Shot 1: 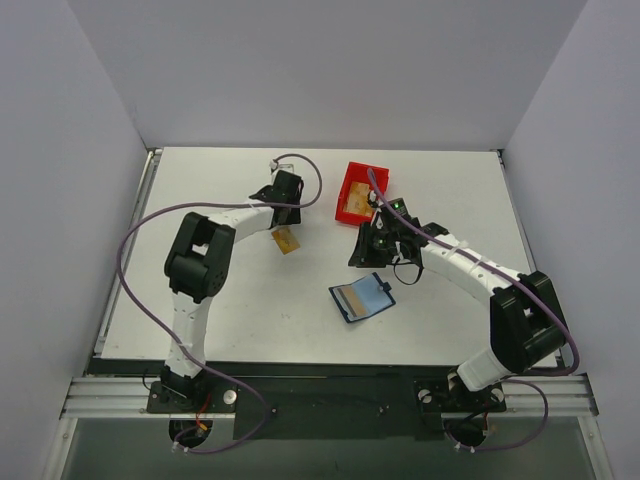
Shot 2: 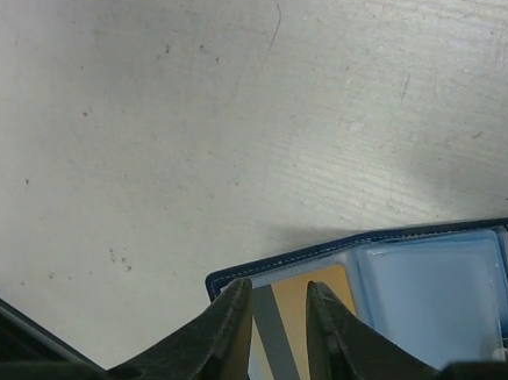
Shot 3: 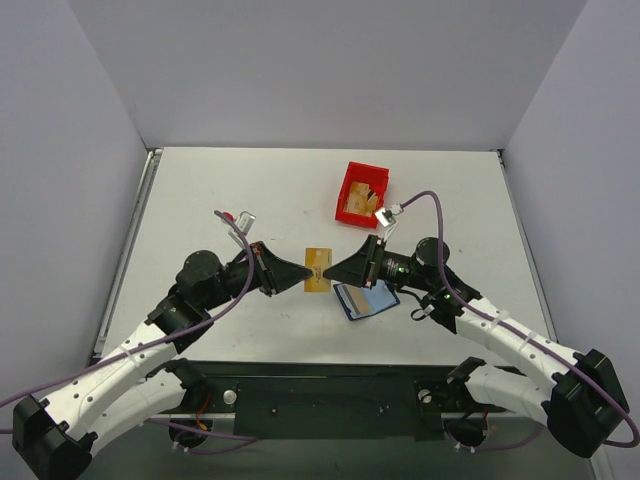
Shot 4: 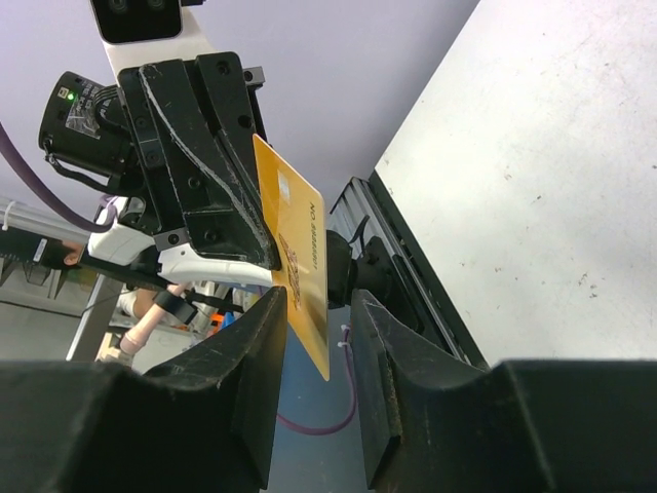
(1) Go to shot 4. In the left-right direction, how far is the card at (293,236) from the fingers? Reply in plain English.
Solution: With respect to the gripper tips, the lateral displacement of the card at (293,236) is 9mm to the left.
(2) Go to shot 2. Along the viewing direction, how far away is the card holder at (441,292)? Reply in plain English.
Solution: As far as I can tell, the card holder at (441,292) is 199mm from the camera.
